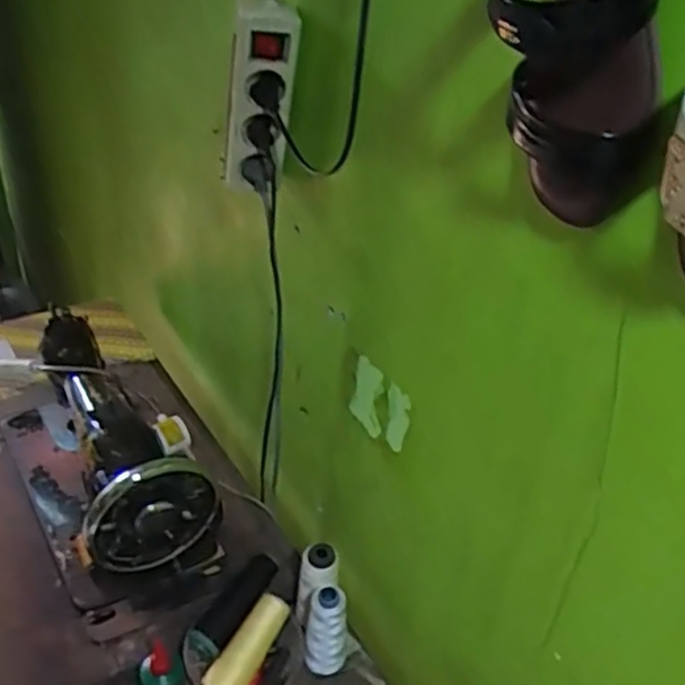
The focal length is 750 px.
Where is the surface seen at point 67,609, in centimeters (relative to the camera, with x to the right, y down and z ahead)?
(-30.8, 29.9, 84.9)

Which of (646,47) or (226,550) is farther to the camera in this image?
(226,550)

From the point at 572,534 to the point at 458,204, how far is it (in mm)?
264

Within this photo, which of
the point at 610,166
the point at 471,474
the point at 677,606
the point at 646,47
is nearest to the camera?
the point at 646,47

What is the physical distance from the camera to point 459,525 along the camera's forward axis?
693mm

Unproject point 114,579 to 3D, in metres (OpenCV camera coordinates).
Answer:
(-0.262, 0.273, 0.871)

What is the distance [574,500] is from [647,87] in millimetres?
294

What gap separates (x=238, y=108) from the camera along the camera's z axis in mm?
668

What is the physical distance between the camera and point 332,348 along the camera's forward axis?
83.4 cm

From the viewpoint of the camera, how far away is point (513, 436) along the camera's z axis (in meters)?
0.596

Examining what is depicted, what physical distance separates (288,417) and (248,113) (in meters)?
0.406

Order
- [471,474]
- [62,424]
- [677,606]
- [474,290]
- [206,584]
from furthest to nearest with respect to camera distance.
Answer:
[62,424], [206,584], [471,474], [474,290], [677,606]

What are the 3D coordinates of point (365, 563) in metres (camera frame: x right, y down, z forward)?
(0.027, 0.261, 0.888)

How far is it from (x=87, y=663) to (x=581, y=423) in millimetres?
581

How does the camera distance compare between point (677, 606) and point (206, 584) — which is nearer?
point (677, 606)

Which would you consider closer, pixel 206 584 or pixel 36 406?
pixel 206 584

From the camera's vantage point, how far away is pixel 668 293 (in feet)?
1.401

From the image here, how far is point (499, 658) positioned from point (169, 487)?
0.359 metres

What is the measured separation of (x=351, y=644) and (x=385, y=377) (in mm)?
339

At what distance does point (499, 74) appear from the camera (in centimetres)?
46.9

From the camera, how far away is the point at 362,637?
90.8 cm

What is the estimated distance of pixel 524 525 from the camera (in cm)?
59.8

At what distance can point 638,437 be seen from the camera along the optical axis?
0.485m
